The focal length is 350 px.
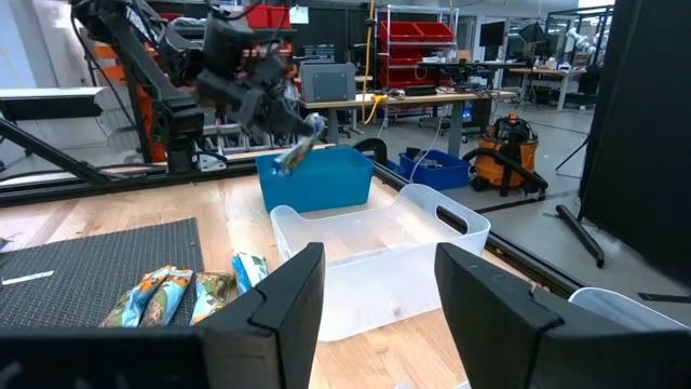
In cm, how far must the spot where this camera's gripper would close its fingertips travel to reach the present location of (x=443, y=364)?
21.4

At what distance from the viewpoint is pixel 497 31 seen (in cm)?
368.1

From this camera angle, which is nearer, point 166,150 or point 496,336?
point 496,336

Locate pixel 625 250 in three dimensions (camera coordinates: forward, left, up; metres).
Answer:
(2.014, -1.616, -0.314)

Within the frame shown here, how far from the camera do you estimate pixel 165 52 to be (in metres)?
0.568

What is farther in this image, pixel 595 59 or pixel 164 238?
pixel 595 59

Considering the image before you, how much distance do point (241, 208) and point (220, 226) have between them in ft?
0.223

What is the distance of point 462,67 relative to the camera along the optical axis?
3.302 meters

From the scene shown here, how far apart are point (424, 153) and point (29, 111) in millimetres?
3825

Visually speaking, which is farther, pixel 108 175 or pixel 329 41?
pixel 329 41

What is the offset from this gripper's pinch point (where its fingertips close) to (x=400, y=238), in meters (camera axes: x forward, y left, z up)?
(0.365, -0.060, -0.039)

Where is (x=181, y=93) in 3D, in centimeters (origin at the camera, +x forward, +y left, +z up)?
(64.8, 30.8, 19.1)

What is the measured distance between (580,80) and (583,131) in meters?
0.907

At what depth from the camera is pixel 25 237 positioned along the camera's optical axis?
1.591 ft

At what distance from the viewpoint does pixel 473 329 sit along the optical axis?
0.265 ft

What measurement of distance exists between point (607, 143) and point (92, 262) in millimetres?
2544

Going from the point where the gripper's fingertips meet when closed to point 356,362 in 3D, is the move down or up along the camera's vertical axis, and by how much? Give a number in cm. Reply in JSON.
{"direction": "down", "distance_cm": 11.5}

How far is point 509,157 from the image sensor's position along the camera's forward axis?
8.817ft

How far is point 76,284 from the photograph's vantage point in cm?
38.2

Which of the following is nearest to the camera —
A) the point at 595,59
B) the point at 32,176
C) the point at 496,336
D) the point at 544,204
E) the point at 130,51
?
the point at 496,336

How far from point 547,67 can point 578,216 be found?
114.69 inches

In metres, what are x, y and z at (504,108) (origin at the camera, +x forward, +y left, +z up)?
(4.810, -2.170, 1.206)

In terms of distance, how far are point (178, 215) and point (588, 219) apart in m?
2.519

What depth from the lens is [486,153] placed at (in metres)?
2.731

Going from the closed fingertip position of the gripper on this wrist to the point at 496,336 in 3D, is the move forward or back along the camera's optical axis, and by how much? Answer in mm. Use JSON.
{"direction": "back", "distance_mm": 38}

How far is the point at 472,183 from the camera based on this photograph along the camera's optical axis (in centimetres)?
295.3

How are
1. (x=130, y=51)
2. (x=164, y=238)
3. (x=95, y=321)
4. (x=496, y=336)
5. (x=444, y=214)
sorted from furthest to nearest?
(x=130, y=51)
(x=164, y=238)
(x=444, y=214)
(x=95, y=321)
(x=496, y=336)
